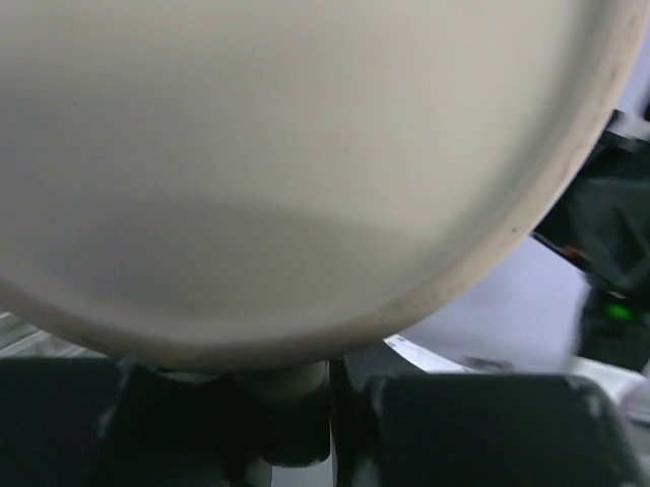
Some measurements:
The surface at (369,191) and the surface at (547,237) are 24.7 centimeters apart.
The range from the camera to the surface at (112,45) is 6.5 centimeters.
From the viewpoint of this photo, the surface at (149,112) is 6.6 centimeters away.
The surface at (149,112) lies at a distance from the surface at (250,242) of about 2.8 centimeters.
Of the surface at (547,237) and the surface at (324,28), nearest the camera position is the surface at (324,28).
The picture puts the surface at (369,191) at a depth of 6.6 centimeters.
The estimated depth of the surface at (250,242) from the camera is 6.7 centimeters.
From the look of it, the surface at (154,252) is 6.8 centimeters from the camera.
